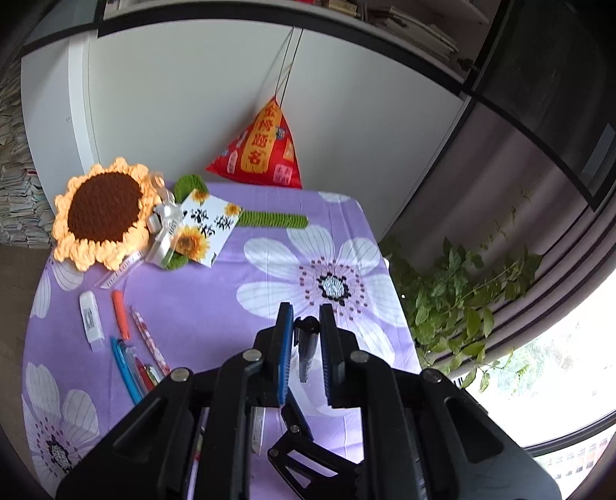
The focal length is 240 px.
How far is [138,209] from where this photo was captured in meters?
0.260

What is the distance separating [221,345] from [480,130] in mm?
860

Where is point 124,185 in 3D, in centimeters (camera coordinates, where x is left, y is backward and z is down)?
(25.7, -24.4, -9.2)

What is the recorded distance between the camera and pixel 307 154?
23.58 inches

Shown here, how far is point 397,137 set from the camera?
0.593 metres

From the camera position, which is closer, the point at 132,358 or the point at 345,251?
the point at 132,358

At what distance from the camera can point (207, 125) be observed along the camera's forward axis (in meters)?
0.468

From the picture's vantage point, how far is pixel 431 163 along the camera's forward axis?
2.240 feet

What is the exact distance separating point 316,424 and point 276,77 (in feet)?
2.010

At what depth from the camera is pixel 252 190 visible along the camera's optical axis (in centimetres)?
40.1

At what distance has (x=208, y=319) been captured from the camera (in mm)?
250

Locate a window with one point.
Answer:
(558,384)

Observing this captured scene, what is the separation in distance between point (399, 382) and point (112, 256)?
0.310m

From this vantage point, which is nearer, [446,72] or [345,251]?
[345,251]

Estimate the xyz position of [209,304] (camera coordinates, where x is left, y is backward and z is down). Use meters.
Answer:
(0.120, -0.261, 0.063)

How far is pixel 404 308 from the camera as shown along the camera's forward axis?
0.554 m

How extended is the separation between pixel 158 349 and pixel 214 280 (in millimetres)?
114

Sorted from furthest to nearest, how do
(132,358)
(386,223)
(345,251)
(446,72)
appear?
(386,223)
(446,72)
(345,251)
(132,358)
